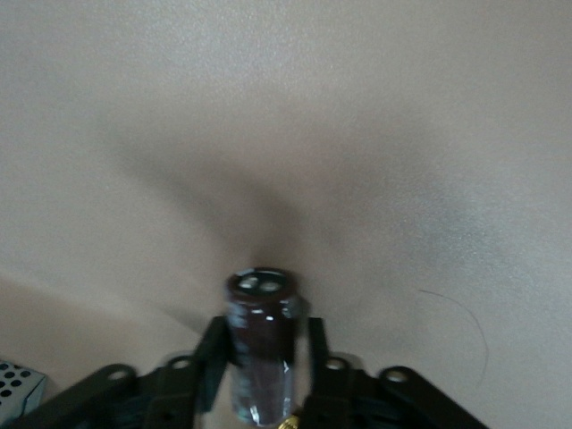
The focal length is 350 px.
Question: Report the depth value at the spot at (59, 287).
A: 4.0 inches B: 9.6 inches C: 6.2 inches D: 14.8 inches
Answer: C

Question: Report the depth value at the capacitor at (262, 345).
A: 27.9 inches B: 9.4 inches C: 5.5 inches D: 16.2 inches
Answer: C

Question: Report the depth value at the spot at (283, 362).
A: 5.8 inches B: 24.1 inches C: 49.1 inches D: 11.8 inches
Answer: A

